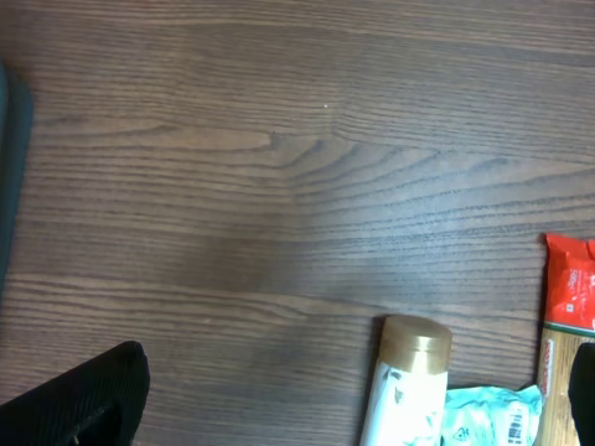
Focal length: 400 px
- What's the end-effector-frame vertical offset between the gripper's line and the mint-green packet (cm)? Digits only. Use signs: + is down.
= 17.2
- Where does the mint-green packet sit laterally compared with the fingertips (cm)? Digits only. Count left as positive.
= -9.8
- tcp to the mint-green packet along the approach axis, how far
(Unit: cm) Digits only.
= 12.3
